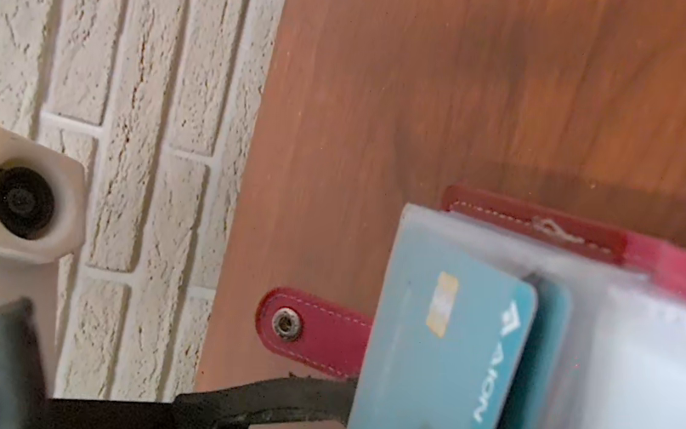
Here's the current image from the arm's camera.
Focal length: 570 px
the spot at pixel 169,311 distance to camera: 53.5 centimeters.
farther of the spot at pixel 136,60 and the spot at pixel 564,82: The spot at pixel 136,60.
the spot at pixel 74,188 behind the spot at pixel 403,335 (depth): 5.9 centimeters.
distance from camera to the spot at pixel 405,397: 11.1 centimeters.
